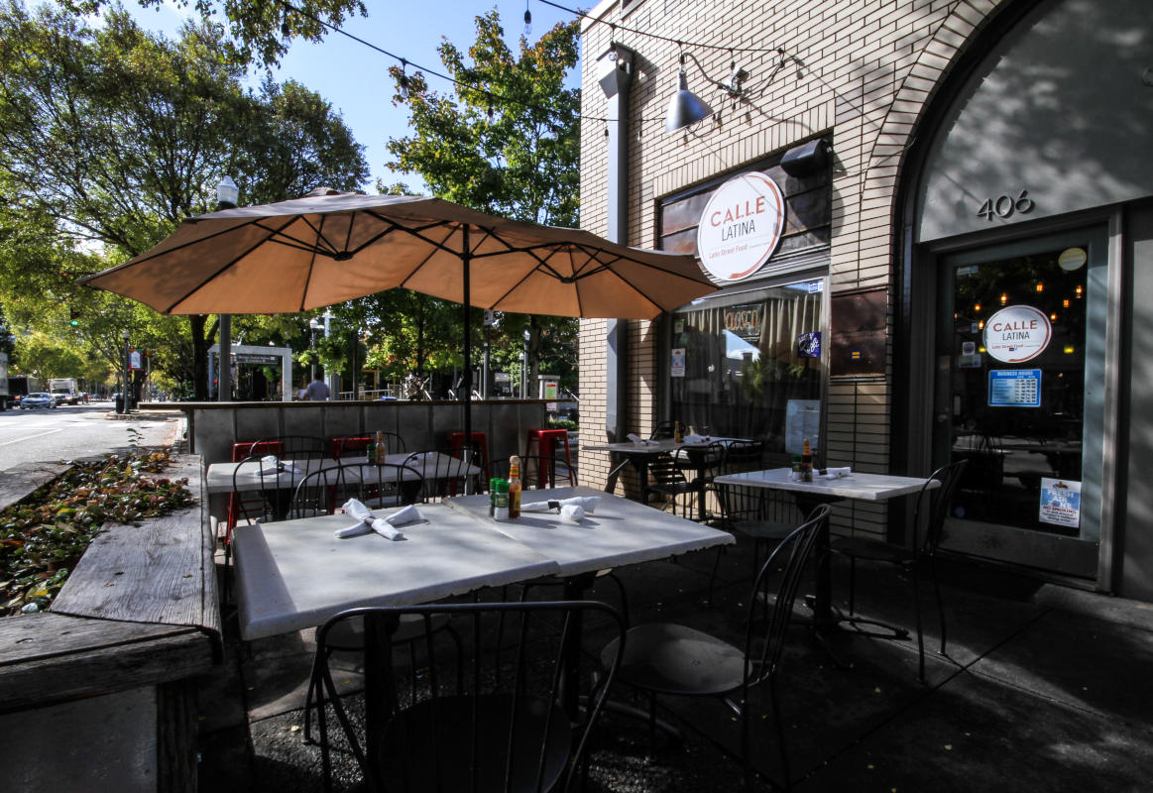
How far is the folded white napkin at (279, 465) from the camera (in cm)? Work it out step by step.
Endpoints: (259, 471), (301, 469)
Physical size ~ 33.1 cm
Size in pixels = sqrt((301 - 259)**2 + (471 - 469)**2) = 42 px
Focal length ~ 570 px
Depth = focal length * physical size / size in pixels = 570 * 33.1 / 42 = 449.2 cm
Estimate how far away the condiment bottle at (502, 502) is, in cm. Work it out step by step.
Endpoints: (501, 478), (500, 521)
Physical size ~ 20.3 cm
Size in pixels = sqrt((501 - 500)**2 + (521 - 478)**2) = 43 px
Depth = focal length * physical size / size in pixels = 570 * 20.3 / 43 = 269.1 cm
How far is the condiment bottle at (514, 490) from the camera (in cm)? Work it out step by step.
Endpoints: (514, 454), (515, 518)
Physical size ~ 30.8 cm
Size in pixels = sqrt((515 - 514)**2 + (518 - 454)**2) = 64 px
Depth = focal length * physical size / size in pixels = 570 * 30.8 / 64 = 274.3 cm
